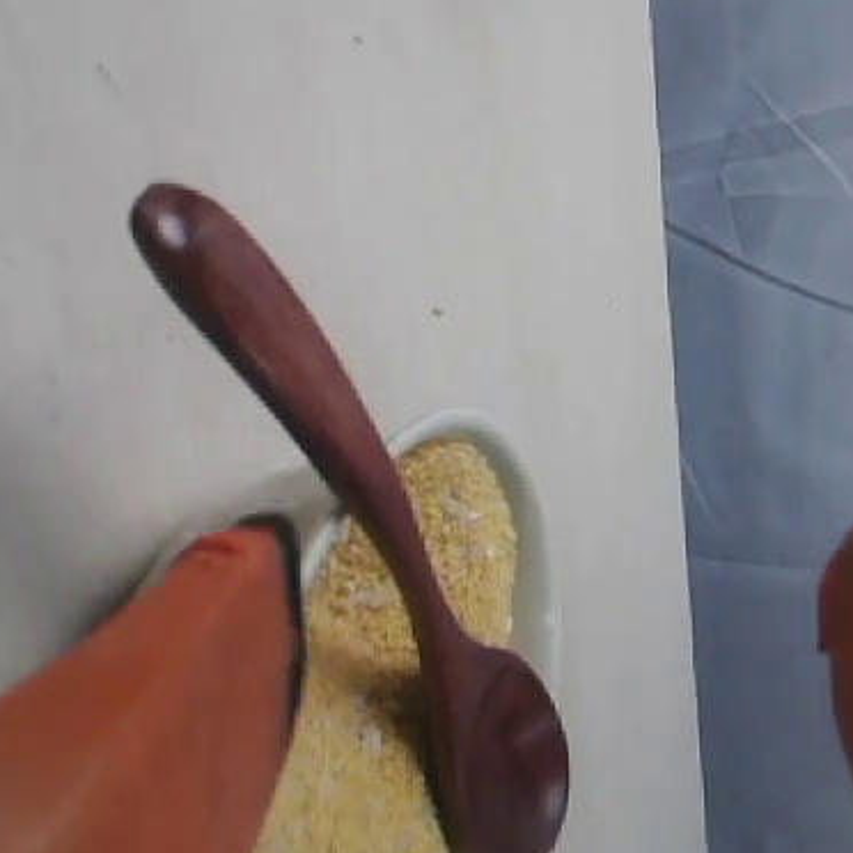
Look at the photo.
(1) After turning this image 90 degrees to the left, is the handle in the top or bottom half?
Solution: bottom
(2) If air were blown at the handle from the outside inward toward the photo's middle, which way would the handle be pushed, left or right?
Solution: right
